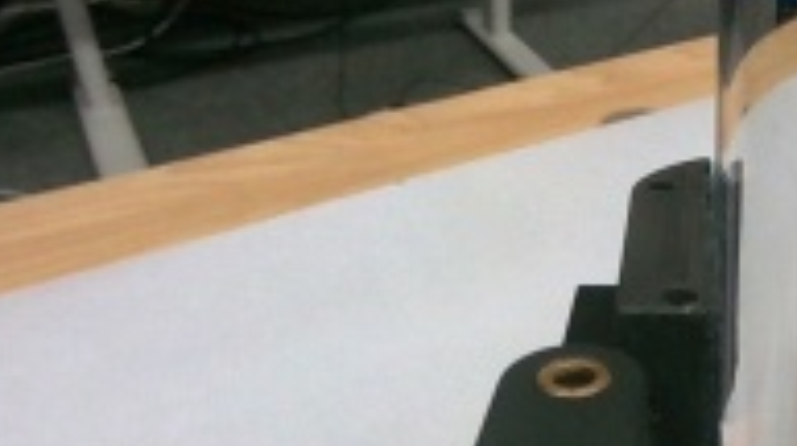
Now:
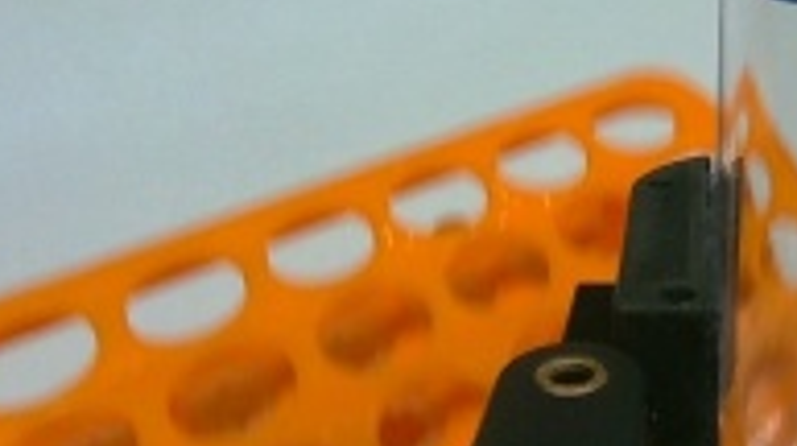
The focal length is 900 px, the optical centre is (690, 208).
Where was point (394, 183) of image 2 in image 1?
out of view
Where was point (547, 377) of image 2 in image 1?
on the gripper
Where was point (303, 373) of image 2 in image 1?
out of view
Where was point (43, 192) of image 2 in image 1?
out of view
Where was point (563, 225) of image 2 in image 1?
out of view
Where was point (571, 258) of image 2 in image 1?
out of view
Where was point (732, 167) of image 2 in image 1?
on the gripper
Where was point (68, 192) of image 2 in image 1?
out of view
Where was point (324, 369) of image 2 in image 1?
out of view
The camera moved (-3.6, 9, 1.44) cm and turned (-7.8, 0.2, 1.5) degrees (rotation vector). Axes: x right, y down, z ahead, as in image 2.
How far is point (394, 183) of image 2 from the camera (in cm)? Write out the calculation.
Match in image 1: out of view, so can't triangulate
Depth ≈ 17.0 cm
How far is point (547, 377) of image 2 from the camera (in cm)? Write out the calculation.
Match in image 1: it moves with the camera, so can't triangulate
Depth ≈ 7.2 cm
